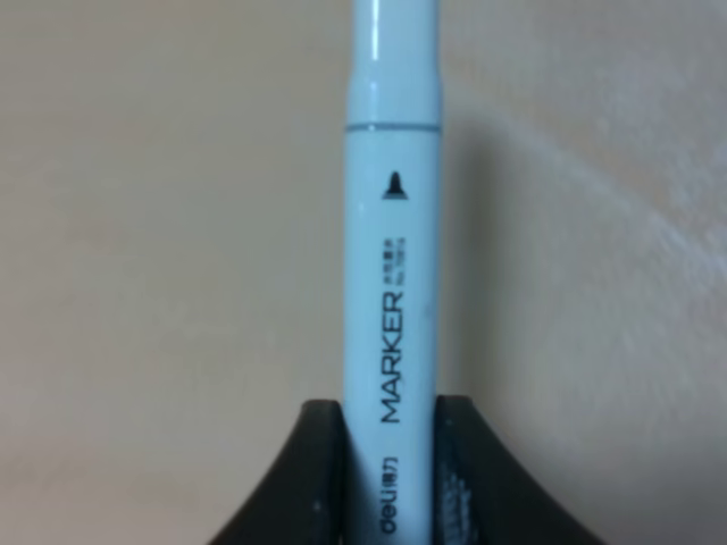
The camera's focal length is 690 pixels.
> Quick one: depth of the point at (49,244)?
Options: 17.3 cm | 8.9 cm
17.3 cm
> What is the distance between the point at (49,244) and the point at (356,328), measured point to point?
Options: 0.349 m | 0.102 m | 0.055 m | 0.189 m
0.102 m
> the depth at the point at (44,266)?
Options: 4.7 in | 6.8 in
6.8 in
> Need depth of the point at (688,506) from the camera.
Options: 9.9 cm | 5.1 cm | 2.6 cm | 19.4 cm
19.4 cm
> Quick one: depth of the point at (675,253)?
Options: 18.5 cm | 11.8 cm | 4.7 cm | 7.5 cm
18.5 cm
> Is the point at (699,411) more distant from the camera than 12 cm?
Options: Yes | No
Yes
